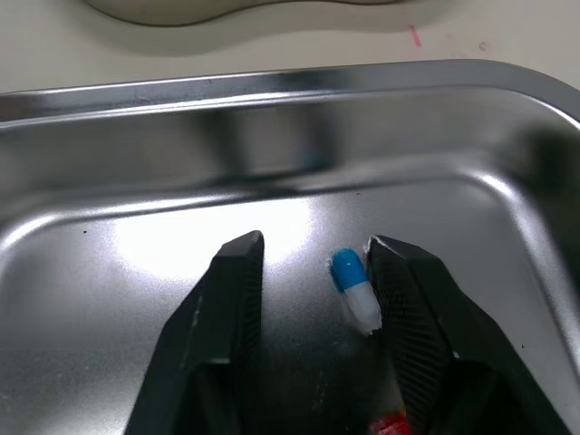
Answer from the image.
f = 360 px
Quick check: how far is the spot at (36, 195) from the blue-white capsule at (353, 288) (cm)?
About 9.6 centimeters
Compute the depth of the blue-white capsule at (353, 288) in camera coordinates. (in cm)
About 9.7 centimeters
Guess how far the spot at (134, 161) is from the lens. (in cm)
About 10.2 centimeters
Looking at this photo, what's the depth of the spot at (123, 216) (cm)?
About 10.8 centimeters
Is the spot at (74, 340) further back in the scene than the spot at (190, 65)?
No
Is the spot at (36, 195) in excess of 20 centimeters from the lens?
No
Could you estimate how far the spot at (71, 211) is from the camera (cm)?
About 10.7 centimeters
Measure how far the spot at (275, 89) and the spot at (190, 65) are from each other. (in cm)
About 5.8 centimeters
